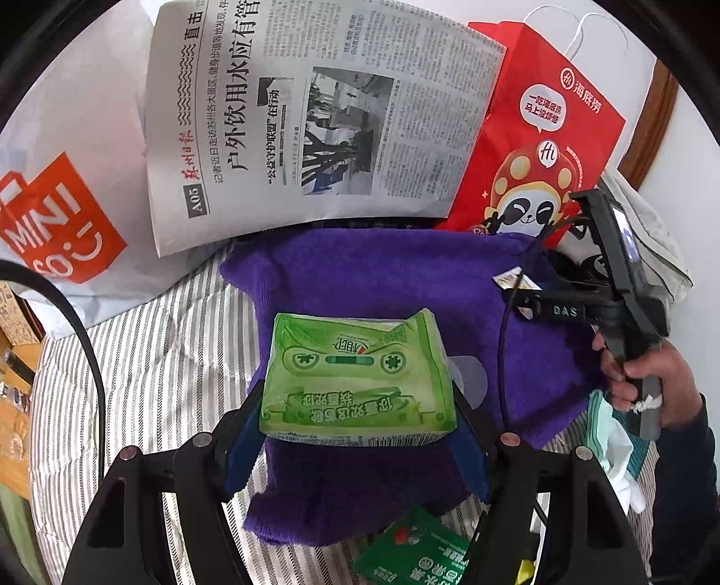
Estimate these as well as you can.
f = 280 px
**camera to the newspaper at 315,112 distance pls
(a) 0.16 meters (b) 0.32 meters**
a

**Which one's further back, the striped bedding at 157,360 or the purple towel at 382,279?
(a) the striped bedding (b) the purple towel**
b

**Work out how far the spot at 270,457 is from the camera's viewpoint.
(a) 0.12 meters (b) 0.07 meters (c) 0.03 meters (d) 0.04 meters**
a

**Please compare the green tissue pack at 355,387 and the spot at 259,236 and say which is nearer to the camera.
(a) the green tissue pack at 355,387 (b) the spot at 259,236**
a

